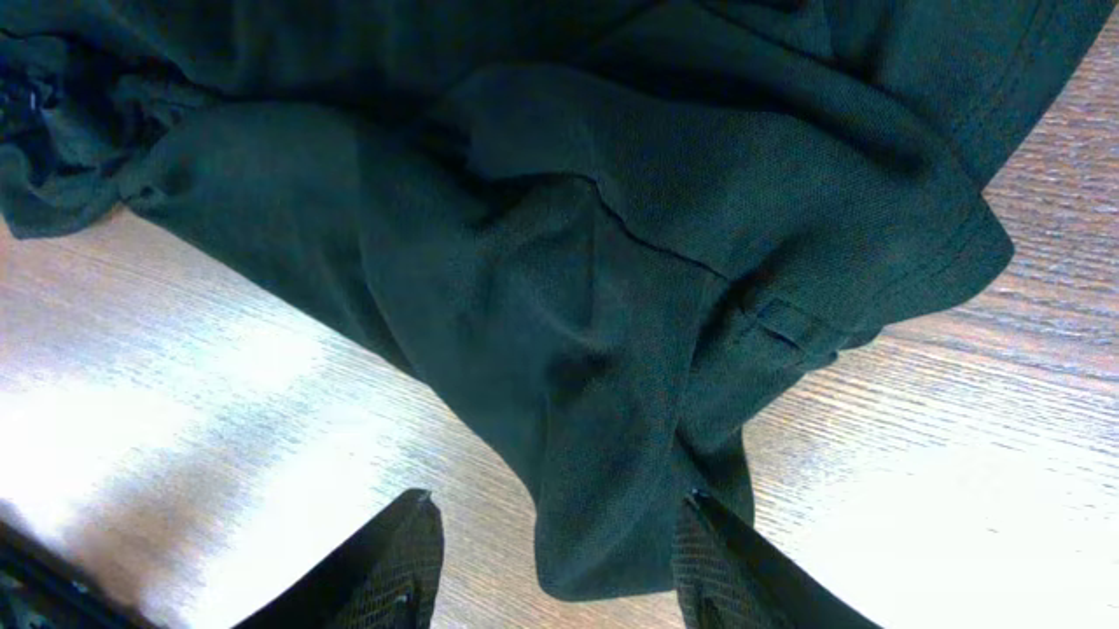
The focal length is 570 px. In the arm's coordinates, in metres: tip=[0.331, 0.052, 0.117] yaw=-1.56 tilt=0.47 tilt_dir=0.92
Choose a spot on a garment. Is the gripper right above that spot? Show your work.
Garment: at (595, 350)
Where the gripper would land: (661, 386)
Error right in the image ≈ -0.024 m
Error up in the image ≈ 0.008 m
Image right, in the arm's axes = (cos(yaw), sin(yaw)) = (cos(-1.56), sin(-1.56)) = (0.011, -1.000)
Image up, in the arm's axes = (-sin(yaw), cos(yaw)) = (1.000, 0.011)
Move = error right × image right + error up × image up = -0.024 × (0.011, -1.000) + 0.008 × (1.000, 0.011) = (0.008, 0.024) m
New position = tip + move = (0.331, 0.052) + (0.008, 0.024) = (0.339, 0.076) m
Distance to move = √(0.008² + 0.024²) = 0.025 m
Lined up (within 0.02 m)? 0.025 ≥ 0.02, so no
